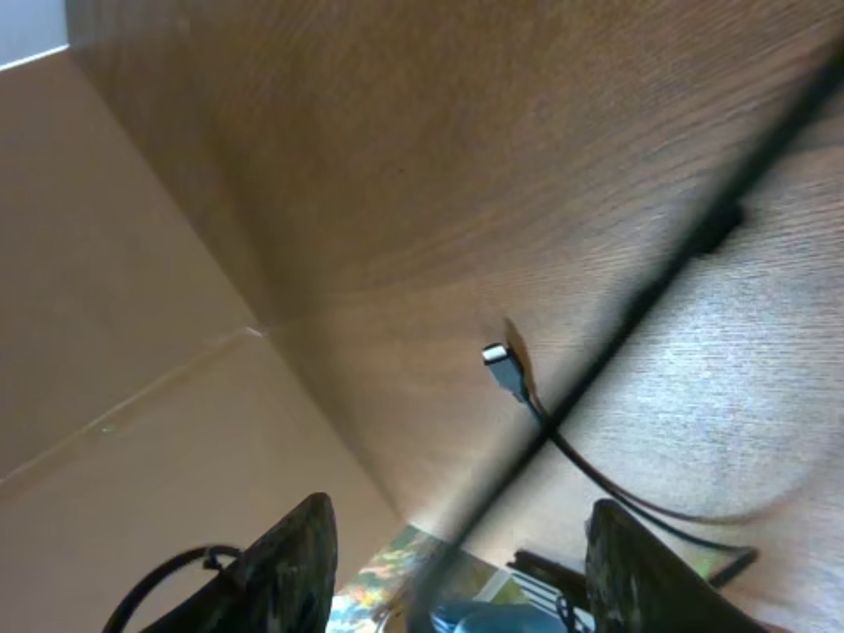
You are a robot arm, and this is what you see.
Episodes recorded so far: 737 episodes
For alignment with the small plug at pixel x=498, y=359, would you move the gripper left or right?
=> right
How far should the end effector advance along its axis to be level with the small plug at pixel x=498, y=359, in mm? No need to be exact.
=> approx. 279 mm
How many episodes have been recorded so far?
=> 737 episodes
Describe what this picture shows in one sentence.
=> A close view of a brown wood-grain surface beside a cardboard-like wall, with a dark cable ending in a small metal-tipped connector, a blurry black cable crossing in front, and two black gripper fingers at the bottom edge.
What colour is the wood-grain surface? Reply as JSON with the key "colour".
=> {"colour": "brown"}
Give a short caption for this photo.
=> Cable connector on a wooden surface
